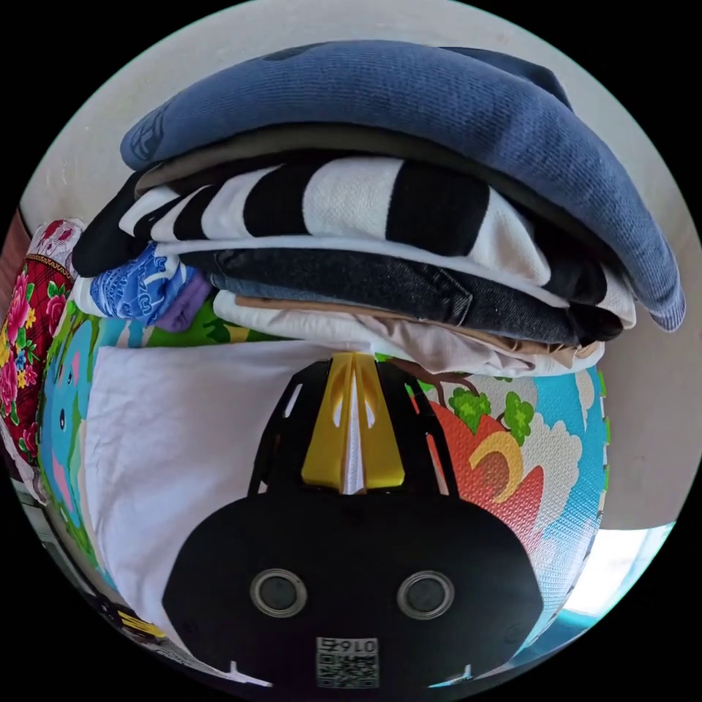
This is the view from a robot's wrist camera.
Operator: Seen from the camera, which is farther off, the spot at pixel (x=191, y=374) or the spot at pixel (x=404, y=448)?
Robot: the spot at pixel (x=191, y=374)
Operator: What depth would a depth sensor at the camera report for the spot at pixel (x=221, y=426)? Round it. Don't use digits.
Robot: twenty-one centimetres
Operator: How far is it from the spot at pixel (x=242, y=421) over to the spot at pixel (x=191, y=374)? Round it. Don't use digits.
Robot: eleven centimetres
Operator: the depth at the spot at pixel (x=327, y=470)? Round it. Don't use digits.
Robot: six centimetres
Operator: Work out how far the spot at pixel (x=404, y=448) is from the spot at pixel (x=208, y=499). Round it. Don't use digits.
Robot: twenty-six centimetres
Operator: From the camera, how far is the spot at pixel (x=208, y=499)? Round it. Don't use digits.
Robot: seventeen centimetres
Operator: Tell me how far into the scene the spot at pixel (x=242, y=421) sits, measured from the camera. Round it. Don't use digits.
Robot: twenty-two centimetres
Operator: Depth reading at the spot at pixel (x=252, y=414)? Round it. Don't use digits.
Robot: twenty-two centimetres
